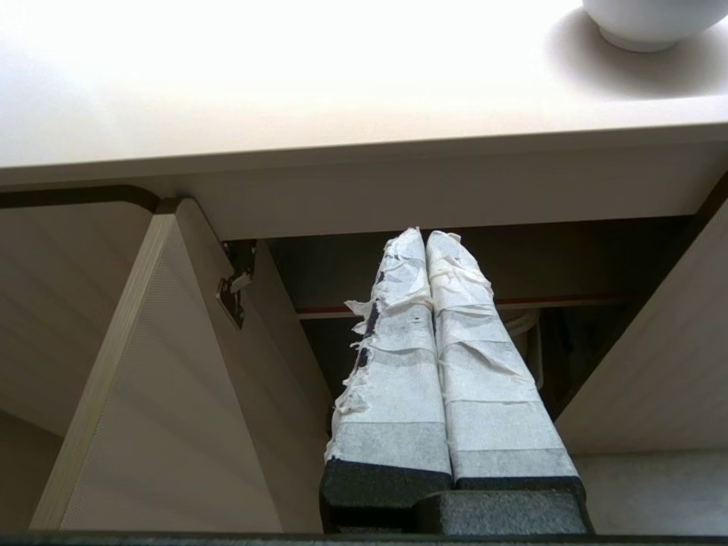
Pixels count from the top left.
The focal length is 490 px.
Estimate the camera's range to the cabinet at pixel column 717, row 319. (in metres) ~0.502m
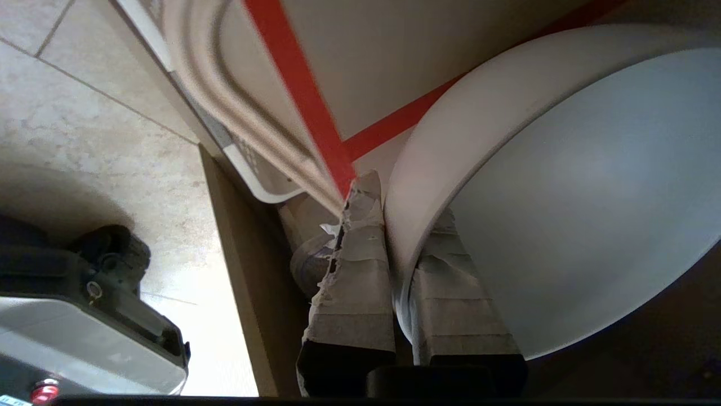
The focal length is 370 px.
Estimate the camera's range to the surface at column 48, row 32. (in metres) ~0.428m
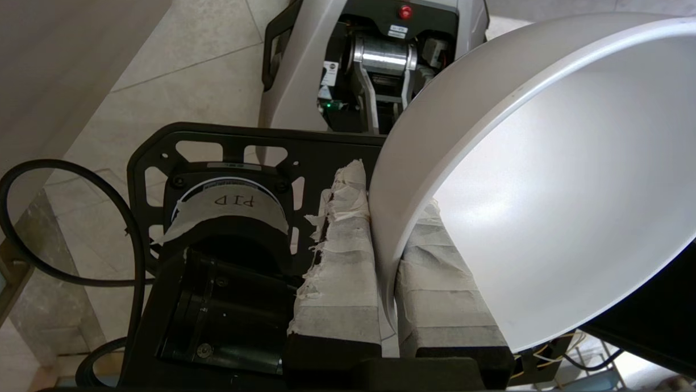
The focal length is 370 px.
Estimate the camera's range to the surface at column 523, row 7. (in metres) ~1.075m
